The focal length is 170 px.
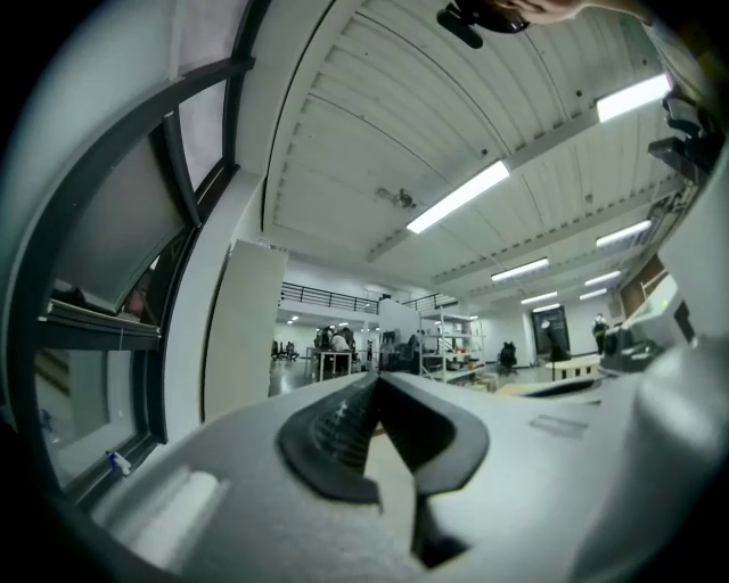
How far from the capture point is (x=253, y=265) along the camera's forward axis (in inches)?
40.50

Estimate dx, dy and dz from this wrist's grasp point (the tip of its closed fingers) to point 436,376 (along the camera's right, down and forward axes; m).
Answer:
(1.241, 1.593, 2.768)

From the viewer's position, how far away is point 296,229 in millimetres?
2438

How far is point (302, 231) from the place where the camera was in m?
2.50

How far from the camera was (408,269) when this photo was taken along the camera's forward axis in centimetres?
350.3

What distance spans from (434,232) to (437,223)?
0.21 metres

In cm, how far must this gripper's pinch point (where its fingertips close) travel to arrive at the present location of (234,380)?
117.6

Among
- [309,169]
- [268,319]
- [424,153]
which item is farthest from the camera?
[309,169]

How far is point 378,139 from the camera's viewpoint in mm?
1201

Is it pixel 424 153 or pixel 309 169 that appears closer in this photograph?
pixel 424 153

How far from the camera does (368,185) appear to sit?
168.8 cm

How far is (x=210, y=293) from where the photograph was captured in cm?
84.7

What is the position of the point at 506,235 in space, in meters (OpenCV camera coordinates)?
(2.172, -0.854, 2.241)

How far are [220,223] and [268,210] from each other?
3.420ft

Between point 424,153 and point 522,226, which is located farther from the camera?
point 522,226

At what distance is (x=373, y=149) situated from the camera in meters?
1.30

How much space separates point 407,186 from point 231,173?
5.564 ft

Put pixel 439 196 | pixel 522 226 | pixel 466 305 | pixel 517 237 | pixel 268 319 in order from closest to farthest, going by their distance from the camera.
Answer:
pixel 268 319 → pixel 439 196 → pixel 522 226 → pixel 517 237 → pixel 466 305

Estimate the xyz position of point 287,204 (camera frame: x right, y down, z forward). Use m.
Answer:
(-1.056, -1.083, 1.942)

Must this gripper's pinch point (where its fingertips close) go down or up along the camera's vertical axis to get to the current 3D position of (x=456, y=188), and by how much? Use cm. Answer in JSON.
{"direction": "up", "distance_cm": 92.9}

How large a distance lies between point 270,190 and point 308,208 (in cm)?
54.9

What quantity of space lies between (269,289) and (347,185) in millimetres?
1374

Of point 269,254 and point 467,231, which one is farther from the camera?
point 467,231

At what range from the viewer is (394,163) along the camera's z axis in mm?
1421

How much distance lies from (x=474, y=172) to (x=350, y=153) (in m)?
1.24

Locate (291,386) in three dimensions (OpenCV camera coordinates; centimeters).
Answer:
(-144.6, 180.1, 272.2)

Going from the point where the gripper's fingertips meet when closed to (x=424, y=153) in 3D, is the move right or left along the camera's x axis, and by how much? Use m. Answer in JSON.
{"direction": "right", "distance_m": 0.489}
